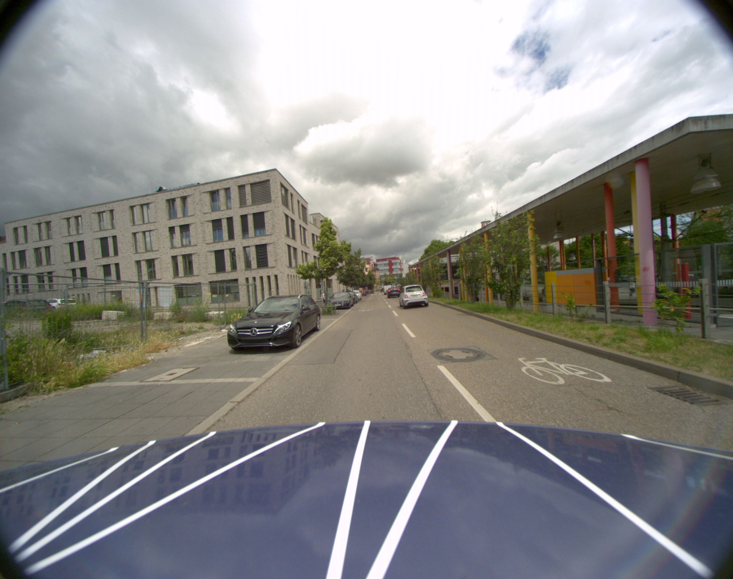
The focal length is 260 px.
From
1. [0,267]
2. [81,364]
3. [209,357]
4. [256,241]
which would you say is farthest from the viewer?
[0,267]

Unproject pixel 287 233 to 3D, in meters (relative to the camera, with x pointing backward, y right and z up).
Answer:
(-28.74, -8.94, 6.58)

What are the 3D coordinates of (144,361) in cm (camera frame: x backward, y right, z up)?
(-657, -572, -176)

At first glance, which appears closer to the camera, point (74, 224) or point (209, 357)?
point (209, 357)

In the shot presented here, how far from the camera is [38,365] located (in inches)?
175

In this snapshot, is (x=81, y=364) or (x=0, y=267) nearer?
(x=81, y=364)

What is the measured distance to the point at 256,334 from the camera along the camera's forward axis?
251 inches

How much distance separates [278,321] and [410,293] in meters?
10.4

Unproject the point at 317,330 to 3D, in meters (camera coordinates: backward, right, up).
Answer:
(-9.73, -1.90, -1.42)

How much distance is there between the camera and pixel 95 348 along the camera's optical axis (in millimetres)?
7199

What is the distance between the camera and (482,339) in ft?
24.6

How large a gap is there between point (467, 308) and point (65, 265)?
163ft

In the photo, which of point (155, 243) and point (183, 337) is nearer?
point (183, 337)

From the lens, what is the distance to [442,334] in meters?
8.54

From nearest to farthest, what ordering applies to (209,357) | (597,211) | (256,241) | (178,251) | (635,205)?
(209,357) < (635,205) < (597,211) < (256,241) < (178,251)

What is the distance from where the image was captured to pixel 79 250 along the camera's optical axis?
109ft

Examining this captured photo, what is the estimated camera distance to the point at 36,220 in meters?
34.7

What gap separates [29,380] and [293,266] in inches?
1011

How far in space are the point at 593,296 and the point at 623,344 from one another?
632 cm

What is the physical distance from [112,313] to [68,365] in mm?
14156

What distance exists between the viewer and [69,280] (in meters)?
33.8

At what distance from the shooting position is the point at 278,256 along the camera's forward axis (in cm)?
2673

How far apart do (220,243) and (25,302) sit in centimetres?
2350
